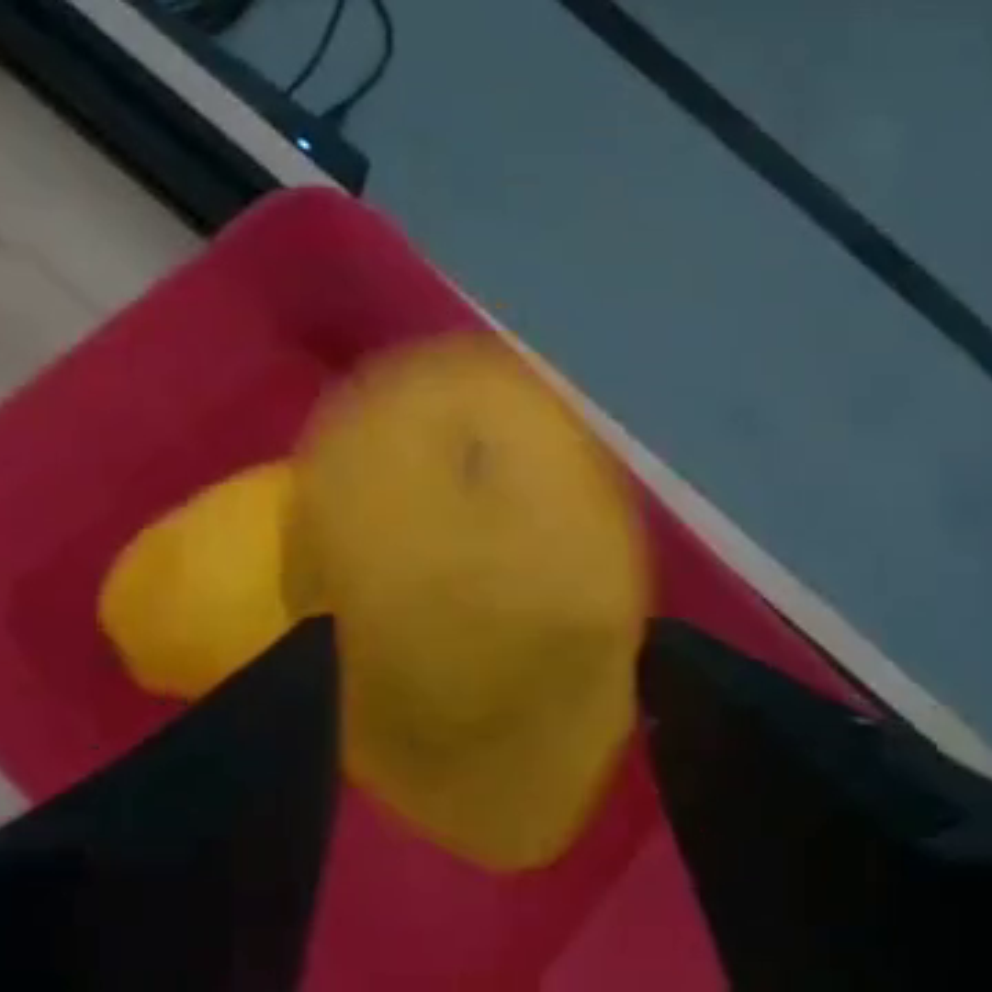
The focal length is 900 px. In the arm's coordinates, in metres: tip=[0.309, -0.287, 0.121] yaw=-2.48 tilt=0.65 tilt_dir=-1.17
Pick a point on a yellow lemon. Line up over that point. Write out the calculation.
Yellow lemon: at (467, 519)
Going straight down, the gripper lands at: (475, 661)
Gap right in the picture ≈ -0.002 m
Gap up in the picture ≈ 0.019 m
Picture right, in the arm's axes = (cos(yaw), sin(yaw)) = (cos(-2.48), sin(-2.48)) = (-0.789, -0.614)
Picture up, in the arm's axes = (-sin(yaw), cos(yaw)) = (0.614, -0.789)
Move = gap right × picture right + gap up × picture up = -0.002 × (-0.789, -0.614) + 0.019 × (0.614, -0.789) = (0.013, -0.014) m
Target = tip + move = (0.309, -0.287) + (0.013, -0.014) = (0.322, -0.301) m
Length of the move = √(0.013² + (-0.014)²) = 0.019 m
Already lined up (within 0.02 m)? 0.019 < 0.02, so yes
